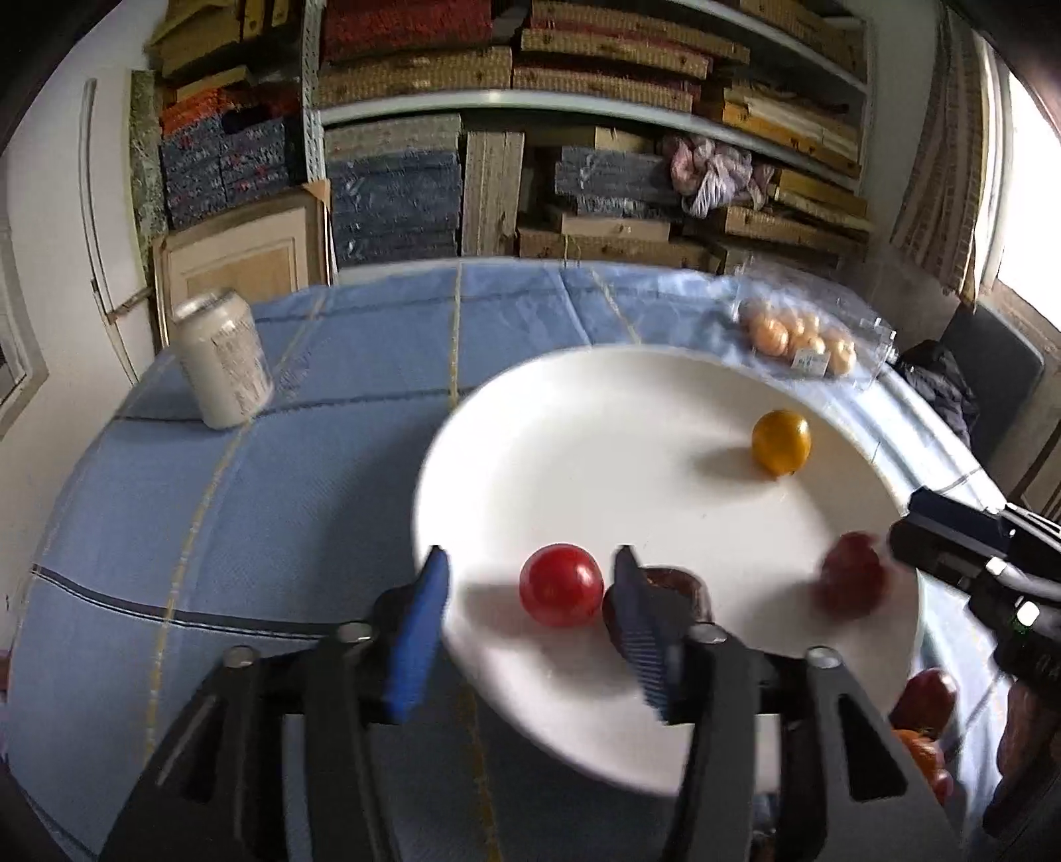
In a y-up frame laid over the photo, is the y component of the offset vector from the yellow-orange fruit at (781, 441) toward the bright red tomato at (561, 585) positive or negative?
negative

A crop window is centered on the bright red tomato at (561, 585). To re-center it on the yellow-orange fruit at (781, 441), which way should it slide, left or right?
right

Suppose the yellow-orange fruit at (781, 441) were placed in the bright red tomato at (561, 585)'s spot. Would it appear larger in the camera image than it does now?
yes

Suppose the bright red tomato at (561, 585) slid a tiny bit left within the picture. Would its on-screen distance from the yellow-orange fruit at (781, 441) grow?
yes

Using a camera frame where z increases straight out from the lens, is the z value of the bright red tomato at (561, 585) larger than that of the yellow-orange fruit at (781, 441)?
no

